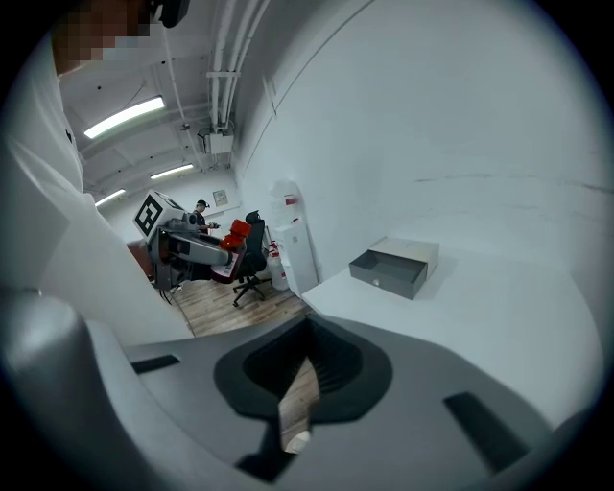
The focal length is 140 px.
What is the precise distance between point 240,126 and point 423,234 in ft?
10.315

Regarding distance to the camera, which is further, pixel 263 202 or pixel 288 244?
pixel 263 202

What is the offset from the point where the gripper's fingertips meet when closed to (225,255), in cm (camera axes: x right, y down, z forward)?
(-11.2, -3.8, 8.9)

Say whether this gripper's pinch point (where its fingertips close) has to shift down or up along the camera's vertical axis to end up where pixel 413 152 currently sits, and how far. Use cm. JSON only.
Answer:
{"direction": "up", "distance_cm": 43.1}

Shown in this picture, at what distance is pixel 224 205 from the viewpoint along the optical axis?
3969 millimetres

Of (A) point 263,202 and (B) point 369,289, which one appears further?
(A) point 263,202

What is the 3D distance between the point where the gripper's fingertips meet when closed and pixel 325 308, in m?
0.288

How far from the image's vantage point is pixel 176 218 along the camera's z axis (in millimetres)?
193

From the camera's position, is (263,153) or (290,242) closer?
(290,242)

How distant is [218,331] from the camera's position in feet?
3.975

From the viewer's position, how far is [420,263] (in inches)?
13.51

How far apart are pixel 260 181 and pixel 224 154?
224.8cm

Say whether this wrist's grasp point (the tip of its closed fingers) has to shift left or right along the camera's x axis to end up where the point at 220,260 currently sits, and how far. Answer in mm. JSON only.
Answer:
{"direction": "left", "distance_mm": 118}

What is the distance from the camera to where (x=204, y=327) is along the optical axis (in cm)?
126.6

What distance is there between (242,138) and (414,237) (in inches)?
118.69

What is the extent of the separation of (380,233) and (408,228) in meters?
0.162

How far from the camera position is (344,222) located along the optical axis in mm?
953

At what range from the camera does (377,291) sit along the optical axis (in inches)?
14.69

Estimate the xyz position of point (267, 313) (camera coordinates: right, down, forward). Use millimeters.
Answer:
(-414, 701, 1386)

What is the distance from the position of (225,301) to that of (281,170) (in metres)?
1.740

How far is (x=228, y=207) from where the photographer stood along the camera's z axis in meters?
4.050

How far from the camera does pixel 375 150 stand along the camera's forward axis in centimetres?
59.1

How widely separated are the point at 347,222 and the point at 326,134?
586mm

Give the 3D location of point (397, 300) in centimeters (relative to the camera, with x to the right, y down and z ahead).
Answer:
(22.6, 14.0, 31.8)

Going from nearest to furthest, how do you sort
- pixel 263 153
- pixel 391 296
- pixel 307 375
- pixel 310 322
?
pixel 310 322 → pixel 391 296 → pixel 307 375 → pixel 263 153

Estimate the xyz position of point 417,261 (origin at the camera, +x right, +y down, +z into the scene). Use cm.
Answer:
(30.8, 4.6, 34.9)

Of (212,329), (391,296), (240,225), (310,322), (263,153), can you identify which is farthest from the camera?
(263,153)
